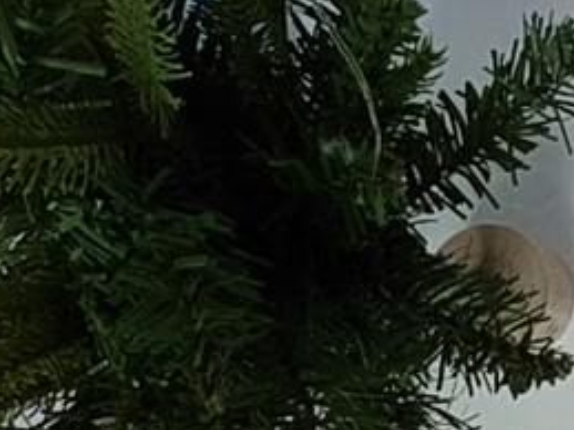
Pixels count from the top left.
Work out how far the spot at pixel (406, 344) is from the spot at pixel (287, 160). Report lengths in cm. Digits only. 5
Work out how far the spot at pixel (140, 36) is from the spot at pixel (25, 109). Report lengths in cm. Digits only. 3
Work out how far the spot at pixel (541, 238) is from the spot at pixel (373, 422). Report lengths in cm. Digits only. 29
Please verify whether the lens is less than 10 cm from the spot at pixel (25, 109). No
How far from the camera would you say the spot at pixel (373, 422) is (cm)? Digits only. 17
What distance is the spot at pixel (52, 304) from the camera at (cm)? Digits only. 21
